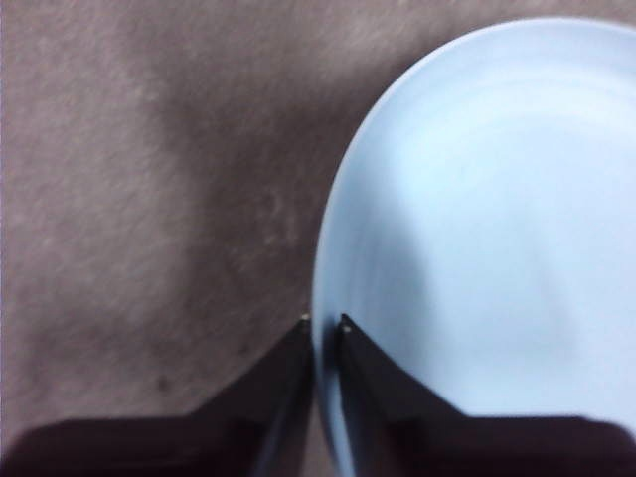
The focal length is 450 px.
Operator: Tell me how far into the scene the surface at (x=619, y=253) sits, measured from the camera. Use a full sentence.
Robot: The camera is separated from the surface at (x=619, y=253) by 6.8 inches.
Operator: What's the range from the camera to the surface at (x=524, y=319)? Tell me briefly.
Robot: The surface at (x=524, y=319) is at a depth of 6.6 inches.
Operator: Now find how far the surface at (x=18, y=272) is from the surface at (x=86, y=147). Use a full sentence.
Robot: The segment joining the surface at (x=86, y=147) and the surface at (x=18, y=272) has a length of 2.1 inches.
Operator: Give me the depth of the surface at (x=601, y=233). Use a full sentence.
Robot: The range from the camera to the surface at (x=601, y=233) is 6.8 inches.
